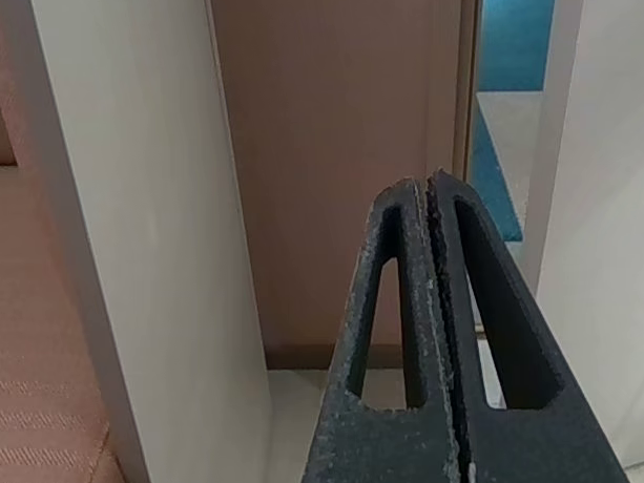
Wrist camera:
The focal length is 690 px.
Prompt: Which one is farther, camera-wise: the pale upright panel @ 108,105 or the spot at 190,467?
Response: The more distant is the spot at 190,467.

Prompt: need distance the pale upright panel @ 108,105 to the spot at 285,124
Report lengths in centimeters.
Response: The distance is about 43.1cm.

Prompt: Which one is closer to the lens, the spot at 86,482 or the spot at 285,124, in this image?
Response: That's the spot at 86,482.

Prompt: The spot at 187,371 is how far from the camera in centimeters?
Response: The depth is 60.6cm.

